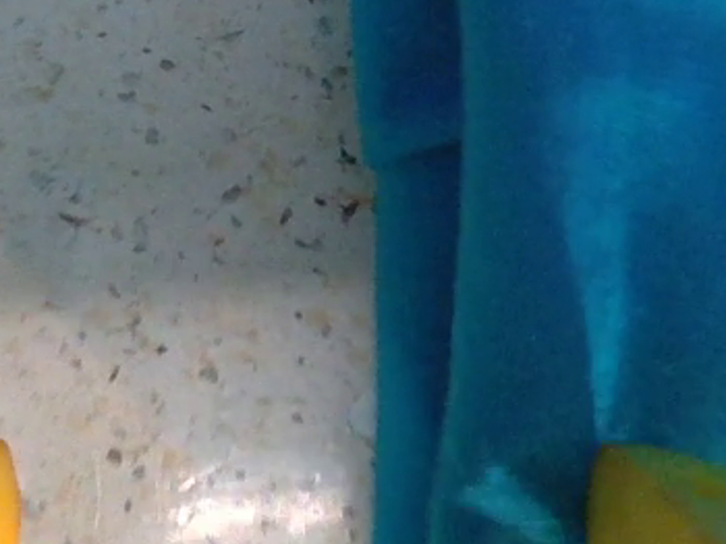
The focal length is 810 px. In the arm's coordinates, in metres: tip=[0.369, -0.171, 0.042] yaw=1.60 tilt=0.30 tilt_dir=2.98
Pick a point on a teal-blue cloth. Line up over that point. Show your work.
Teal-blue cloth: at (702, 109)
Going straight down, the gripper lands at: (287, 387)
Gap right in the picture ~ 0.052 m
Gap up in the picture ~ 0.041 m
Picture right, in the arm's axes = (cos(yaw), sin(yaw)) = (cos(1.60), sin(1.60)) = (-0.029, 1.000)
Picture up, in the arm's axes = (-sin(yaw), cos(yaw)) = (-1.000, -0.029)
Move = gap right * picture right + gap up * picture up = 0.052 * (-0.029, 1.000) + 0.041 * (-1.000, -0.029) = (-0.043, 0.051) m
Target = tip + move = (0.369, -0.171) + (-0.043, 0.051) = (0.326, -0.120) m
Length of the move = sqrt((-0.043)**2 + 0.051**2) = 0.067 m
Lined up before the move (within 0.02 m)? 0.067 >= 0.02, so no
